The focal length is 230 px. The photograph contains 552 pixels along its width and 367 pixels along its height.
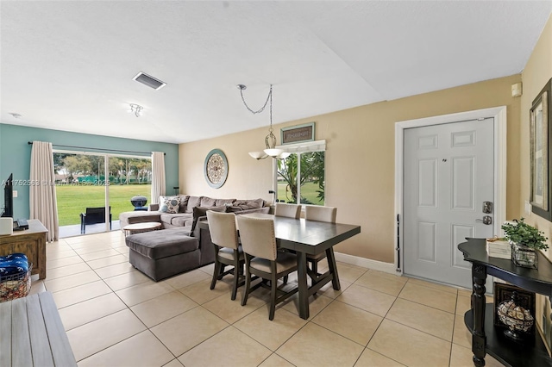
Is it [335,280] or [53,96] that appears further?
[53,96]

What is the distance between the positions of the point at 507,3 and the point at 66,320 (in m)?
4.49

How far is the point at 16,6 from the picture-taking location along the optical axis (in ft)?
7.18

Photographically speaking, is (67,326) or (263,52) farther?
(263,52)

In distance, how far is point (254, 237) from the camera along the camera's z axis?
2311 mm

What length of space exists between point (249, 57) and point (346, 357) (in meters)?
3.17

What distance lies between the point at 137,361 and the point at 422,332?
2332 mm

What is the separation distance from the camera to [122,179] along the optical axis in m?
6.26

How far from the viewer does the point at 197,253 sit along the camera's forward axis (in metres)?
3.54

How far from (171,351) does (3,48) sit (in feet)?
12.5

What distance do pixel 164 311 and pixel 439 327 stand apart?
263 centimetres

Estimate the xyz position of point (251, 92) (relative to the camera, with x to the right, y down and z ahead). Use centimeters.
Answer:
(-39, -145, 372)

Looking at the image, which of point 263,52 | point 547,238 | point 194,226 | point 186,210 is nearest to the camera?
point 547,238

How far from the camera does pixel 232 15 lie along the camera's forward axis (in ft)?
7.48

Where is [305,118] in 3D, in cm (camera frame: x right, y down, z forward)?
(54, -119, 427)

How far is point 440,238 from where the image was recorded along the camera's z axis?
2.99 metres

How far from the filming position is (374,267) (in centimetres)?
346

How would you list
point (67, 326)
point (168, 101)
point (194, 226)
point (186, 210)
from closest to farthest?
point (67, 326) < point (194, 226) < point (168, 101) < point (186, 210)

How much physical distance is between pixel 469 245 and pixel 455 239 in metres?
1.11

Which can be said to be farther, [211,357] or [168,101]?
[168,101]

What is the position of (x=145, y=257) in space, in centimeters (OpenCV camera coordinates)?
(-179, 101, 321)

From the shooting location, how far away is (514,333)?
1721 millimetres

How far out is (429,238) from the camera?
307 cm
